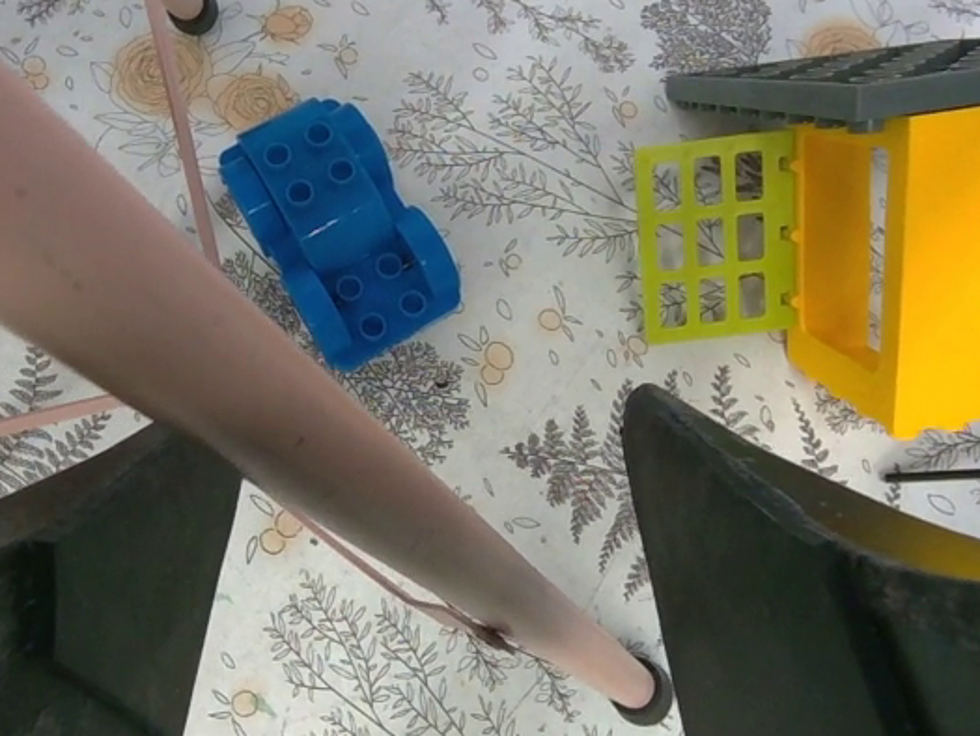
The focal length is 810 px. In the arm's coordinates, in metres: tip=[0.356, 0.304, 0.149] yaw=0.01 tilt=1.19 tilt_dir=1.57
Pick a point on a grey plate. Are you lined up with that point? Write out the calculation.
Grey plate: pixel (945, 71)
Spot straight below the gripper: (422, 481)
Error right in the image ≈ 0.140 m
Error up in the image ≈ 0.099 m
Image right, in the arm's axes = (cos(yaw), sin(yaw)) = (cos(0.01), sin(0.01)) = (1.000, 0.010)
Image up, in the arm's axes = (-sin(yaw), cos(yaw)) = (-0.010, 1.000)
Move = error right · image right + error up · image up = 0.140 · (1.000, 0.010) + 0.099 · (-0.010, 1.000) = (0.139, 0.100) m
Target = tip + move = (0.356, 0.304) + (0.139, 0.100) = (0.495, 0.404) m
Length of the move = √(0.139² + 0.100²) = 0.171 m
Lined up (within 0.02 m)? 0.171 ≥ 0.02, so no
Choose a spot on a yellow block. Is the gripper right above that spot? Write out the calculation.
Yellow block: pixel (908, 268)
Spot straight below the gripper: (422, 481)
Error right in the image ≈ 0.138 m
Error up in the image ≈ 0.053 m
Image right, in the arm's axes = (cos(yaw), sin(yaw)) = (cos(0.01), sin(0.01)) = (1.000, 0.010)
Image up, in the arm's axes = (-sin(yaw), cos(yaw)) = (-0.010, 1.000)
Move = error right · image right + error up · image up = 0.138 · (1.000, 0.010) + 0.053 · (-0.010, 1.000) = (0.137, 0.054) m
Target = tip + move = (0.356, 0.304) + (0.137, 0.054) = (0.493, 0.358) m
Length of the move = √(0.137² + 0.054²) = 0.147 m
Lined up (within 0.02 m)? 0.147 ≥ 0.02, so no
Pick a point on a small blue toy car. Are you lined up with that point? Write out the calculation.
Small blue toy car: pixel (344, 230)
Spot straight below the gripper: (422, 481)
Error right in the image ≈ -0.027 m
Error up in the image ≈ 0.080 m
Image right, in the arm's axes = (cos(yaw), sin(yaw)) = (cos(0.01), sin(0.01)) = (1.000, 0.010)
Image up, in the arm's axes = (-sin(yaw), cos(yaw)) = (-0.010, 1.000)
Move = error right · image right + error up · image up = -0.027 · (1.000, 0.010) + 0.080 · (-0.010, 1.000) = (-0.028, 0.080) m
Target = tip + move = (0.356, 0.304) + (-0.028, 0.080) = (0.328, 0.384) m
Length of the move = √((-0.028)² + 0.080²) = 0.085 m
Lined up (within 0.02 m)? 0.085 ≥ 0.02, so no
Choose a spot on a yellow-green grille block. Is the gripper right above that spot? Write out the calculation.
Yellow-green grille block: pixel (712, 236)
Spot straight below the gripper: (422, 481)
Error right in the image ≈ 0.104 m
Error up in the image ≈ 0.085 m
Image right, in the arm's axes = (cos(yaw), sin(yaw)) = (cos(0.01), sin(0.01)) = (1.000, 0.010)
Image up, in the arm's axes = (-sin(yaw), cos(yaw)) = (-0.010, 1.000)
Move = error right · image right + error up · image up = 0.104 · (1.000, 0.010) + 0.085 · (-0.010, 1.000) = (0.103, 0.086) m
Target = tip + move = (0.356, 0.304) + (0.103, 0.086) = (0.459, 0.390) m
Length of the move = √(0.103² + 0.086²) = 0.134 m
Lined up (within 0.02 m)? 0.134 ≥ 0.02, so no
